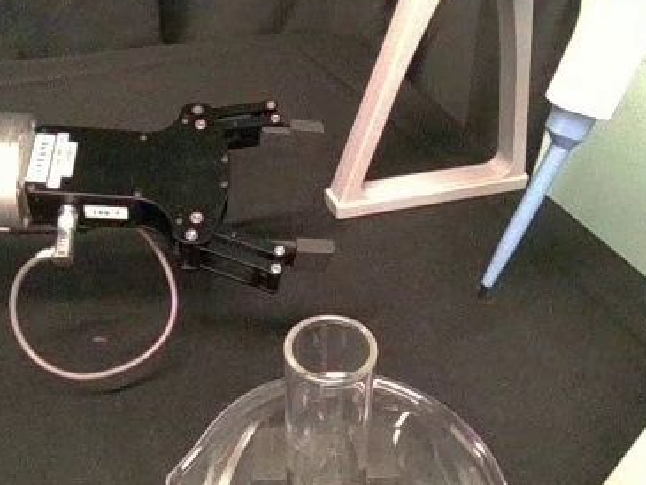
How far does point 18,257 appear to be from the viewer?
0.444m

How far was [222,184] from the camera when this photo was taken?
33.8 centimetres

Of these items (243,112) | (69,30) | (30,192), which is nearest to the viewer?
(30,192)

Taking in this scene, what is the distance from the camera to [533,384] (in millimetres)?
403

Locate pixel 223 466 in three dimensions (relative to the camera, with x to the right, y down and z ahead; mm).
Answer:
(-27, 61, 188)

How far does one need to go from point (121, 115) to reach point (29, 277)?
233 mm

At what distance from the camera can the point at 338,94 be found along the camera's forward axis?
0.678 meters

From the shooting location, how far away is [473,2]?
2.707 feet

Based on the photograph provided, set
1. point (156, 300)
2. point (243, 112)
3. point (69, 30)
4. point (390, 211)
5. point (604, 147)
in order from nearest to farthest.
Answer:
point (243, 112) → point (156, 300) → point (390, 211) → point (69, 30) → point (604, 147)

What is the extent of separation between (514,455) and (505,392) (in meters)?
0.042

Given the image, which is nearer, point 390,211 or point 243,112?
point 243,112

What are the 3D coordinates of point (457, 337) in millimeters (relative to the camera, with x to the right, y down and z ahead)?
(80, 57, 429)

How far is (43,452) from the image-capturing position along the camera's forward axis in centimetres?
33.2

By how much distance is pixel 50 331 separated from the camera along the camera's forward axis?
1.289ft

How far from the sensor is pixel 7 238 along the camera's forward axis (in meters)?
0.458

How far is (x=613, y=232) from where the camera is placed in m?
0.899

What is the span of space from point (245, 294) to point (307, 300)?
3.9cm

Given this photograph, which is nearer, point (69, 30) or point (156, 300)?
point (156, 300)

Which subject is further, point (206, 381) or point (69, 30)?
point (69, 30)

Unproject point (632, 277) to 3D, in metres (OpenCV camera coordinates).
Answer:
(0.209, 0.023, 0.488)

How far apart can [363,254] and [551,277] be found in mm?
127

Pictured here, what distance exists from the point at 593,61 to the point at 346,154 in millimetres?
232

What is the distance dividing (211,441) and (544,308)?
310 millimetres
